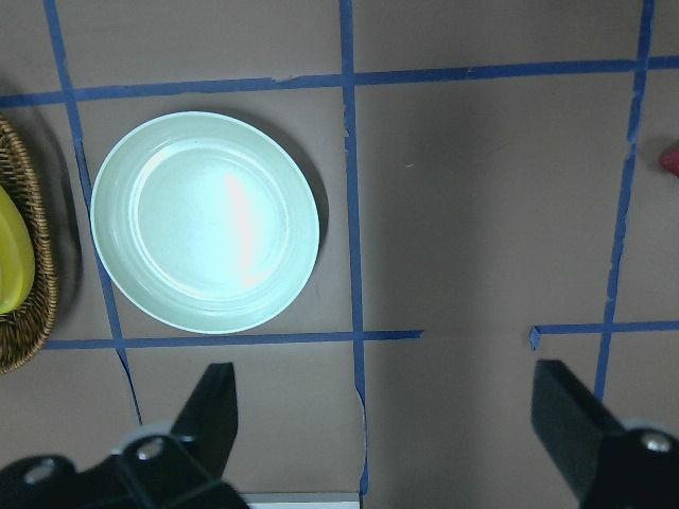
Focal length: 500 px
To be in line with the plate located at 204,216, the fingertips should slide 14.7cm to the left.
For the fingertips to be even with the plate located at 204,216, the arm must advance 29.2cm.
